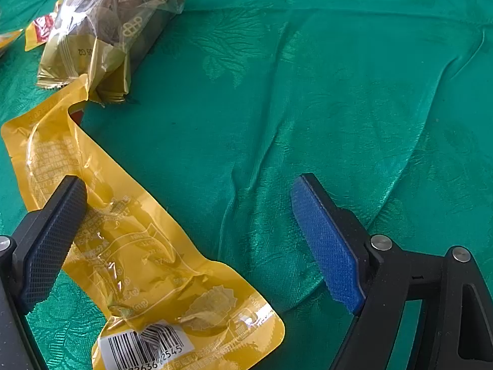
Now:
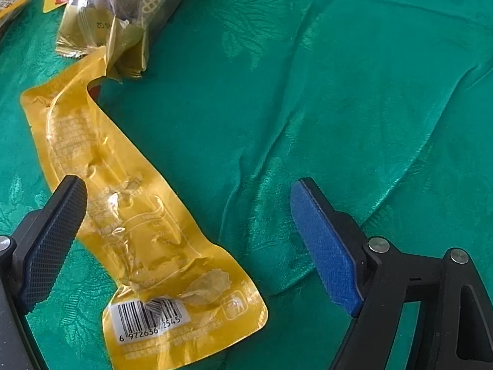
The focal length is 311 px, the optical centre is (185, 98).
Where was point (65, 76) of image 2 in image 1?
[46, 105]
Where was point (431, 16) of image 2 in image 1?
[405, 21]
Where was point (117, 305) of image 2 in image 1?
[108, 338]
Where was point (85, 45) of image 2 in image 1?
[66, 75]
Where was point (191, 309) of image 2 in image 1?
[193, 335]
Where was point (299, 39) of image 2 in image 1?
[279, 55]
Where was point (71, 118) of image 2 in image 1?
[52, 143]
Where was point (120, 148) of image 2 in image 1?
[104, 168]
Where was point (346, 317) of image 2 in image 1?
hidden
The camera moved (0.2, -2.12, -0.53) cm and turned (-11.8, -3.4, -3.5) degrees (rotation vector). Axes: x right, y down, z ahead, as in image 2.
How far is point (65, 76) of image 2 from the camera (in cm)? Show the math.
Match in image 1: (46, 105)
Lens distortion: too large to triangulate
Depth by eye ≈ 16.6 cm
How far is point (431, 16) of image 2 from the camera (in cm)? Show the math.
Match in image 1: (405, 21)
Lens distortion: too large to triangulate
Depth by eye ≈ 14.6 cm
